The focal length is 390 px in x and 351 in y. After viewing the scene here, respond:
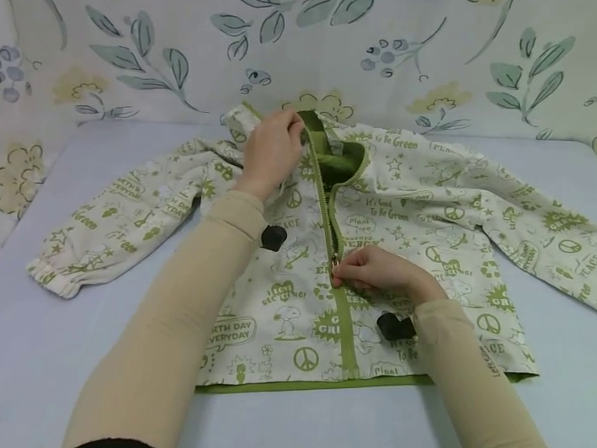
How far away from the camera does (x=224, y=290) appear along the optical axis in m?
0.374

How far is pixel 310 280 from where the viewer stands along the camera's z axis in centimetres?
53.9

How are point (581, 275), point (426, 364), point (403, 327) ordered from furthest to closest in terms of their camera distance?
point (581, 275)
point (403, 327)
point (426, 364)

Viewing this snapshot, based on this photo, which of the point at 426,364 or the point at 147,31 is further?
the point at 147,31

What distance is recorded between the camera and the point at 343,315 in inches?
20.54

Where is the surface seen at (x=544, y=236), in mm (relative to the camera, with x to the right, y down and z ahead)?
(397, 23, 609)

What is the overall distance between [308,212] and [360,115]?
0.283 m

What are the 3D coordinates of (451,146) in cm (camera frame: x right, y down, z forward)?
(24.1, -13.6, 59.8)

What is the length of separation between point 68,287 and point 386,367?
42.2 cm

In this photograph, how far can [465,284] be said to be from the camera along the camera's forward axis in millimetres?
552

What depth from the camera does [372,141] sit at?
612 millimetres

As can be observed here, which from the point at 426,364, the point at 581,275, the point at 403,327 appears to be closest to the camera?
the point at 426,364

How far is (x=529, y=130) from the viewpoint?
73.1 centimetres

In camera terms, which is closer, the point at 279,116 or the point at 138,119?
the point at 279,116

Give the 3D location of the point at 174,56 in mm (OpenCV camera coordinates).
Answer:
(-198, -299, 628)

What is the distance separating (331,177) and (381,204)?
0.093 metres

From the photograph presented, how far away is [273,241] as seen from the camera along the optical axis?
0.471 meters

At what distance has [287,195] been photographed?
0.583m

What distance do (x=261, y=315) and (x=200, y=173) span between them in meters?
0.262

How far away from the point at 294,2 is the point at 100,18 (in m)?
0.276

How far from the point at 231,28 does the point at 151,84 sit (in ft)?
0.649

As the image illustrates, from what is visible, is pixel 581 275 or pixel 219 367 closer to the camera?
pixel 219 367

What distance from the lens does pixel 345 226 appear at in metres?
0.588
